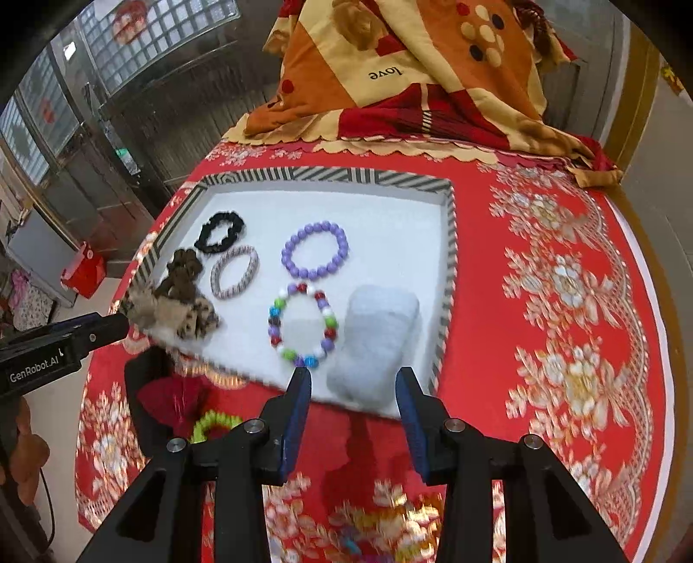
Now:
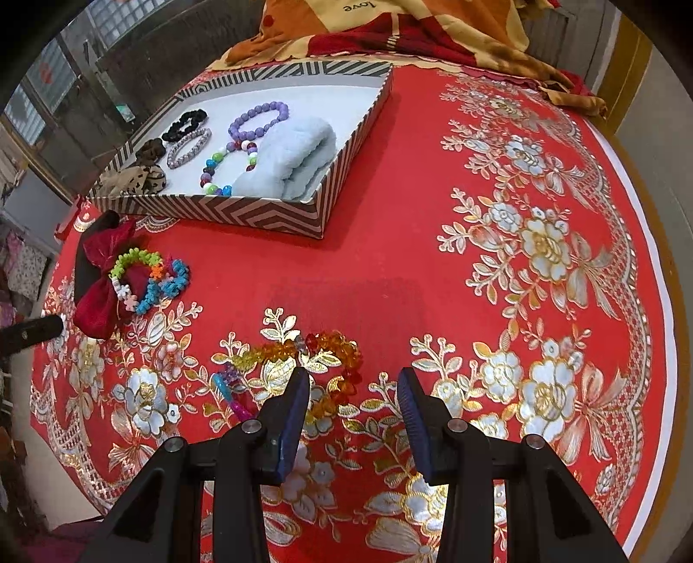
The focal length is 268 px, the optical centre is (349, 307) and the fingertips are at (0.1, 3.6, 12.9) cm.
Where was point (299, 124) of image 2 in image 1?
[392, 306]
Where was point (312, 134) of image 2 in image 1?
[408, 323]
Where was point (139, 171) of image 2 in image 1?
[186, 311]
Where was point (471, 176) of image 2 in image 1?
[530, 330]
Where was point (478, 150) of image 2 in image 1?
[533, 290]
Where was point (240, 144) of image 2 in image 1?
[304, 289]
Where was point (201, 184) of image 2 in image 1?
[273, 344]
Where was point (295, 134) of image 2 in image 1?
[391, 324]
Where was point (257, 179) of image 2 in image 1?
[364, 384]
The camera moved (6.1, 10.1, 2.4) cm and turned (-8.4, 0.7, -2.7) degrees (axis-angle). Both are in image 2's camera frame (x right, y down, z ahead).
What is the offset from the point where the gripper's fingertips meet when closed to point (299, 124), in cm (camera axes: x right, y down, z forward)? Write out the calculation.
Match in image 1: (392, 306)
Lens distortion: too large to triangulate
Depth by eye ≈ 15.2 cm
Right of the camera ≈ -3.4 cm
Down from the camera ≈ -12.7 cm
Offset = (right, down, depth) − fingertips = (-3.4, -12.7, 15.2) − (0.1, 3.6, 12.9) = (-3.5, -16.3, 2.3) cm
Between the fingers? no
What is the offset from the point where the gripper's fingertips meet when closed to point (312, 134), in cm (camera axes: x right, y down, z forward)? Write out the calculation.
Match in image 1: (408, 323)
Lens distortion: too large to triangulate
Depth by eye ≈ 14.9 cm
Right of the camera ≈ -2.5 cm
Down from the camera ≈ -11.5 cm
Offset = (right, down, depth) − fingertips = (-2.5, -11.5, 14.9) − (0.1, 3.6, 12.9) = (-2.6, -15.1, 2.0) cm
Between the fingers? no
